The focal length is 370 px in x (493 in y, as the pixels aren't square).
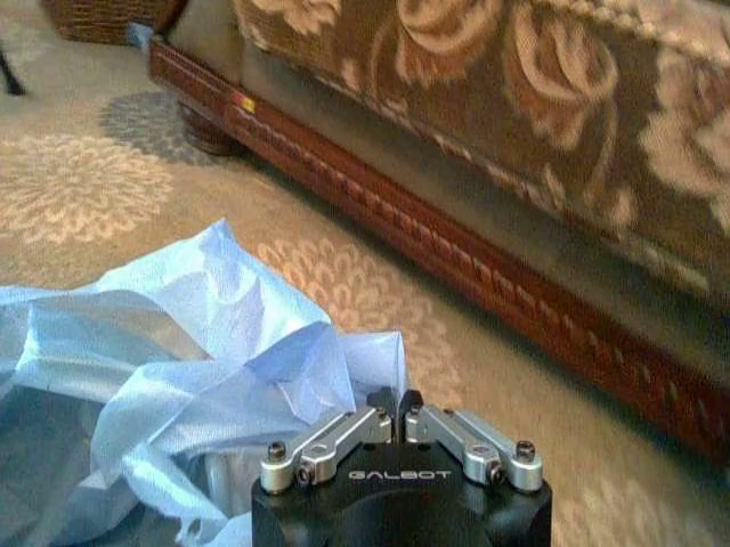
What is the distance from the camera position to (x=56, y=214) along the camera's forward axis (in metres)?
0.63

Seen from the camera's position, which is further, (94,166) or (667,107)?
(94,166)

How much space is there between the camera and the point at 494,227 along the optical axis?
24.10 inches

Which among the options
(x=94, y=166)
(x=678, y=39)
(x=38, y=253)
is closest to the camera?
(x=678, y=39)

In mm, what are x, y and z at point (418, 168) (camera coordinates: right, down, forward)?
(86, -147, 642)

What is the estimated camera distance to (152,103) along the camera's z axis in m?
1.01

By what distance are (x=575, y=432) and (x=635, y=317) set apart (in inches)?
6.92

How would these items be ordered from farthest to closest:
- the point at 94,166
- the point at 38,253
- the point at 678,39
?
the point at 94,166 → the point at 38,253 → the point at 678,39

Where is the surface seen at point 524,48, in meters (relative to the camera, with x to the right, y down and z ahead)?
(0.194, -0.217, 0.458)

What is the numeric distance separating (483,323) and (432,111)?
358 mm

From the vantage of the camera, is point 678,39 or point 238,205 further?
point 238,205

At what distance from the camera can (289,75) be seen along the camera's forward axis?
2.308 ft

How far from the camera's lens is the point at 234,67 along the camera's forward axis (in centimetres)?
76.9

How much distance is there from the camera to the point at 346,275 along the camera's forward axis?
739 millimetres

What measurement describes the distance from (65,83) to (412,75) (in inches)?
37.05

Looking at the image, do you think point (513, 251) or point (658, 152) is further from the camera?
point (513, 251)

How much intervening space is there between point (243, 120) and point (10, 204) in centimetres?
40.5

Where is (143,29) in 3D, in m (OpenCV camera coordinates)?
(-0.726, -0.610, 1.184)

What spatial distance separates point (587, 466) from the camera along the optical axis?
58.5 cm

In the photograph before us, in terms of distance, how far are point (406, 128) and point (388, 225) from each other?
16.5cm

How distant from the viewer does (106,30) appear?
1151mm

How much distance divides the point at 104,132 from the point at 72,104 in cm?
12.2

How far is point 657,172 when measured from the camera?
0.42 metres
